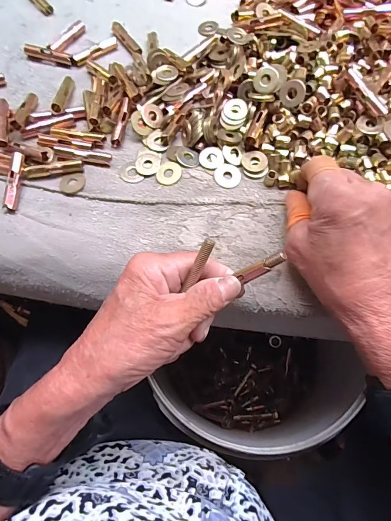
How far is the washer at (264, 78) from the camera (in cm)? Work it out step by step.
Edges: (266, 67), (266, 94)
Real size ~ 2.4 cm
Size in pixels = 94 - 67 = 27 px
Focal length ~ 340 px
Depth = focal length * real size / size in pixels = 340 * 2.4 / 27 = 30.2 cm
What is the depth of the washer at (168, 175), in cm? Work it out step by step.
Edges: (156, 173), (182, 173)
Real size ~ 2.2 cm
Size in pixels = 182 - 156 = 26 px
Depth = focal length * real size / size in pixels = 340 * 2.2 / 26 = 28.8 cm
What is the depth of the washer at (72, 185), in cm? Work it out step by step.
Edges: (59, 184), (85, 184)
Real size ~ 2.2 cm
Size in pixels = 85 - 59 = 26 px
Depth = focal length * real size / size in pixels = 340 * 2.2 / 26 = 28.8 cm
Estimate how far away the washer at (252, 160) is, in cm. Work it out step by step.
Edges: (241, 161), (268, 161)
Real size ~ 2.3 cm
Size in pixels = 268 - 241 = 27 px
Depth = focal length * real size / size in pixels = 340 * 2.3 / 27 = 29.0 cm
